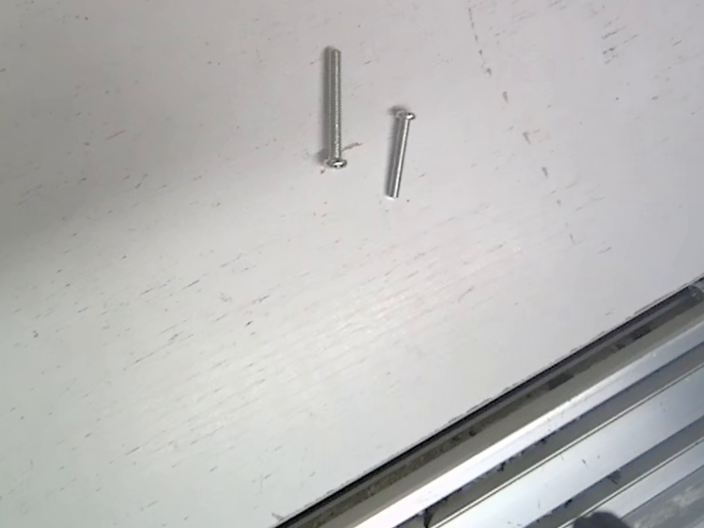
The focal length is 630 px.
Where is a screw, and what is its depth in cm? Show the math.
Position in the image: (404, 118)
Edges: (395, 197), (405, 110)
Span in pixels = √((405 − 395)² + (197 − 110)²) = 88 px
Physical span ≈ 3.3 cm
Depth = focal length × physical span / span in pixels = 630 × 3.3 / 88 = 23.6 cm
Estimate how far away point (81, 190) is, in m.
0.234
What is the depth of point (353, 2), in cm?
24.9
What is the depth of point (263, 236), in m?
0.247
